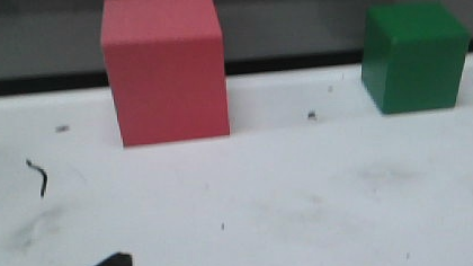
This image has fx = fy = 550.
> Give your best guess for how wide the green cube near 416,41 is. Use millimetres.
65 millimetres
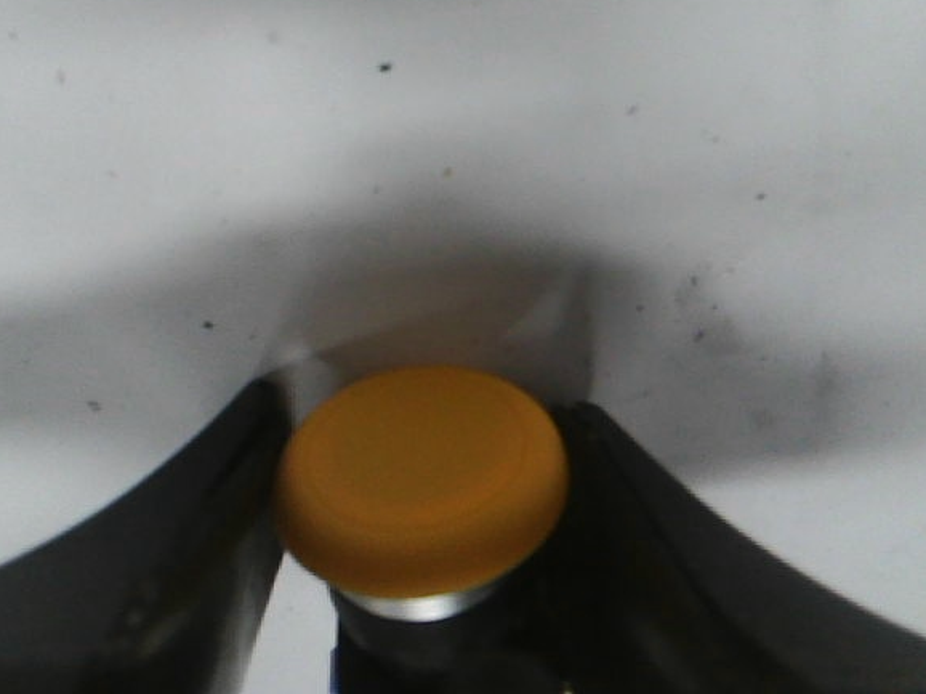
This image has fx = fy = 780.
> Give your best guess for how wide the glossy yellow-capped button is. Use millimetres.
37 millimetres
